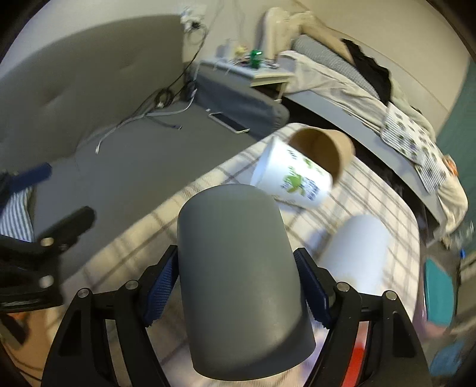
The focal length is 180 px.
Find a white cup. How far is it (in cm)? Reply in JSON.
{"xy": [285, 174], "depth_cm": 17.9}
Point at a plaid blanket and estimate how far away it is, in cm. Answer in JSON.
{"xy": [361, 192], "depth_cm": 27.7}
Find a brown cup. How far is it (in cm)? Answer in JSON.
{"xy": [329, 148], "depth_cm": 20.9}
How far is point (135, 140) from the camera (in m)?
0.53
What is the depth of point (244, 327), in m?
0.07
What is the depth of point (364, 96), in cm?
85.9
